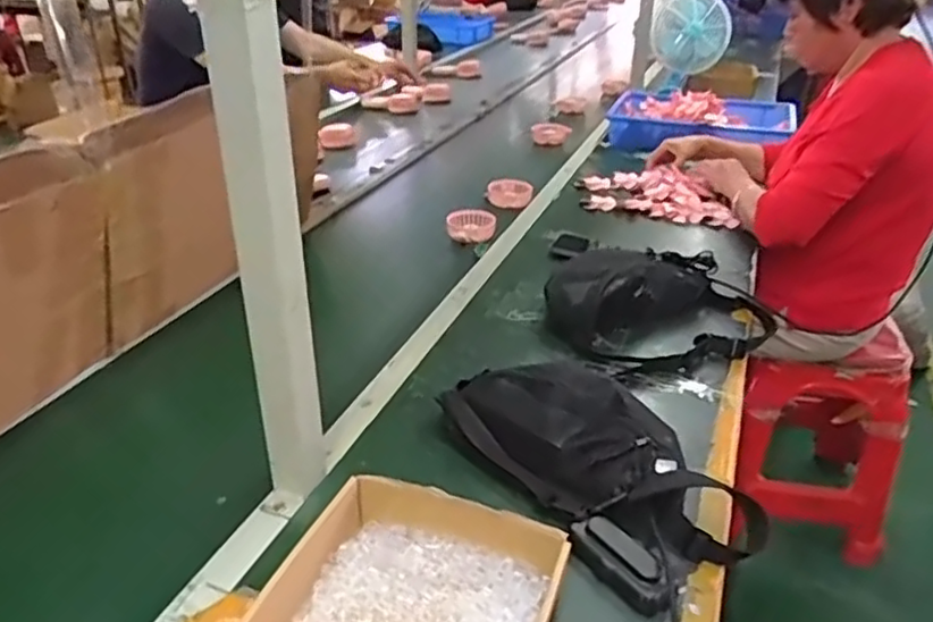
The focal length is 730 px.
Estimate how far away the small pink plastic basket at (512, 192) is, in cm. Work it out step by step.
Endpoints: (485, 190), (533, 196)
True size: about 9.9 cm
Size in pixels = sqrt((533 - 485)^2 + (196 - 190)^2) = 48 px
Distance from the camera = focal length * true size / size in pixels = 730 * 9.9 / 48 = 150.6 cm
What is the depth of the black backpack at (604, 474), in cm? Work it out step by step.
Endpoints: (450, 388), (669, 607)
True size: about 32.6 cm
Size in pixels = sqrt((669 - 450)^2 + (607 - 388)^2) = 310 px
Distance from the camera = focal length * true size / size in pixels = 730 * 32.6 / 310 = 76.8 cm
